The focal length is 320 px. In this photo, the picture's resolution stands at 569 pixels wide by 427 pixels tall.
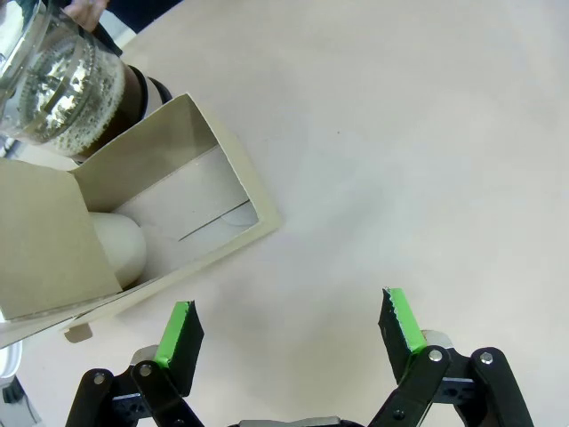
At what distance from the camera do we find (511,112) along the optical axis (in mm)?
221

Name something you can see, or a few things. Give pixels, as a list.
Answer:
- glass jug [61, 84]

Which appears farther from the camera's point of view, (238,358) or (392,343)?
(238,358)

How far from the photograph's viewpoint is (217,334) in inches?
9.51

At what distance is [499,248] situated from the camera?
0.707 ft

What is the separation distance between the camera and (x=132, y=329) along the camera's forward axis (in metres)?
0.252

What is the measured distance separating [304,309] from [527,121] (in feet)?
0.828

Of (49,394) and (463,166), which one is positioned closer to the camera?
(463,166)

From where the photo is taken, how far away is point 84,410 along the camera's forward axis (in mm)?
67

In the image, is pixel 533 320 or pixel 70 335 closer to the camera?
pixel 533 320

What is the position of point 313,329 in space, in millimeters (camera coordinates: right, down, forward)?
(22, 83, 232)

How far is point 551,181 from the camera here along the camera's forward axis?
211 millimetres

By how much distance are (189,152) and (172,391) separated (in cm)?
19.5

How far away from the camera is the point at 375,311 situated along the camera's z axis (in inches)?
8.91

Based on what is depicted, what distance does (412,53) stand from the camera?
0.778 feet

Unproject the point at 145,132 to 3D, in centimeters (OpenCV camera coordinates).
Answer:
(-8.8, -5.4, 18.7)

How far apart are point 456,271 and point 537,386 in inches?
5.97

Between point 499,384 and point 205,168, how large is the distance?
0.785 feet
